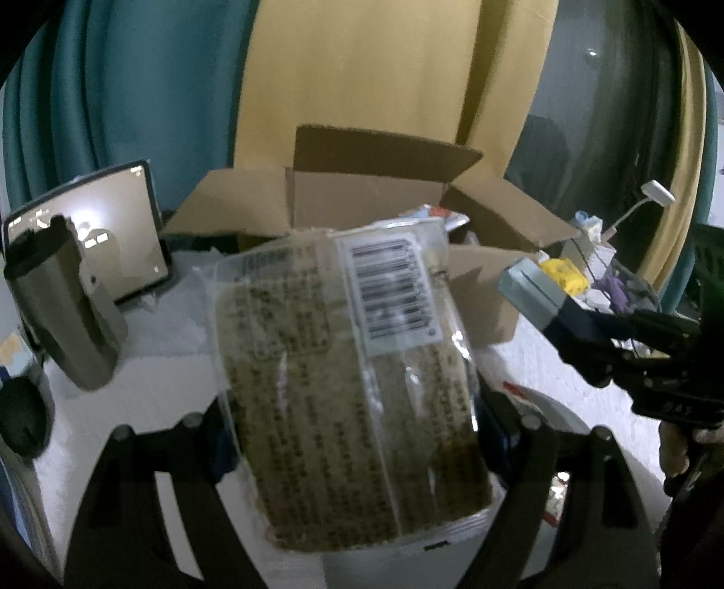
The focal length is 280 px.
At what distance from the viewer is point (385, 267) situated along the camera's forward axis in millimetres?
93

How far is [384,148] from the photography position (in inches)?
12.59

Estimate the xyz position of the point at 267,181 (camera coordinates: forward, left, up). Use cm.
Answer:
(29.0, 10.5, 12.7)

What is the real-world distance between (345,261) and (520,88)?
43.6 cm

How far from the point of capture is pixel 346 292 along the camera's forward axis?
0.09 metres

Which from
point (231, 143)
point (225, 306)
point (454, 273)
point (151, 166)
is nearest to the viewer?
point (225, 306)

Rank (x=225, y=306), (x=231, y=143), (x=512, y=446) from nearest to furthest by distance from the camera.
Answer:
(x=512, y=446) → (x=225, y=306) → (x=231, y=143)

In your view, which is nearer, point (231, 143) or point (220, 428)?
point (220, 428)

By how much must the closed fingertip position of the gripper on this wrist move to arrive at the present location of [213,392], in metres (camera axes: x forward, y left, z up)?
(0.076, 0.126, -0.052)

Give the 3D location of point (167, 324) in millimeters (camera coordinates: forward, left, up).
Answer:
(250, 210, -35)

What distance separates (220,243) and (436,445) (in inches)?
16.60

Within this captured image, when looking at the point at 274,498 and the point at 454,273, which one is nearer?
the point at 274,498

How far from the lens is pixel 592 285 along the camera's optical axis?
0.44m

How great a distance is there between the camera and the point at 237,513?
0.436 ft

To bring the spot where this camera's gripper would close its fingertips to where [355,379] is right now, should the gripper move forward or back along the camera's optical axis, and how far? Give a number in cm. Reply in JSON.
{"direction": "back", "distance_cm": 4.8}

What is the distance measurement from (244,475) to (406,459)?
54 mm

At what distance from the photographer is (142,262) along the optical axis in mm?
261

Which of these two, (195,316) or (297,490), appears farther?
(195,316)

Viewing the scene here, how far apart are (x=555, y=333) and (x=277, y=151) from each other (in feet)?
1.21

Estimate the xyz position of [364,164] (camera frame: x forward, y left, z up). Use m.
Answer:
(0.360, -0.007, 0.178)

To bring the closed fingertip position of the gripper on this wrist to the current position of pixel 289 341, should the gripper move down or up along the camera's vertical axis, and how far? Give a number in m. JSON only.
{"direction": "up", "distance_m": 0.019}

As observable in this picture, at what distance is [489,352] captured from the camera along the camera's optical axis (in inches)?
11.88

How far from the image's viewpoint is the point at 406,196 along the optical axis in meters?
0.42

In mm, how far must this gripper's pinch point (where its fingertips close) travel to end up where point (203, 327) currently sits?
209

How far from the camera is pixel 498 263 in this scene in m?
0.24

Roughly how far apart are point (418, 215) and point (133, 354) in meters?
0.40
